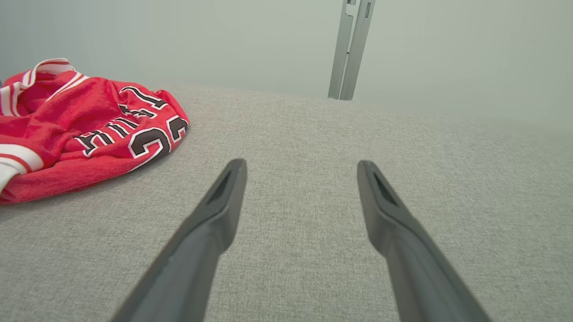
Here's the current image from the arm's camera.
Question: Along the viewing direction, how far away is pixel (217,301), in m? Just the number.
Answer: 0.186

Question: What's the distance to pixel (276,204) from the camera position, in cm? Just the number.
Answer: 25.1

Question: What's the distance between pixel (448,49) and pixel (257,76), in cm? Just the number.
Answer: 53.1

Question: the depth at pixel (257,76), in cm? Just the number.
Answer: 78.8

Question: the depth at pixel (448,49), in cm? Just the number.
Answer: 72.5

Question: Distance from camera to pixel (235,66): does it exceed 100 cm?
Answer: No.

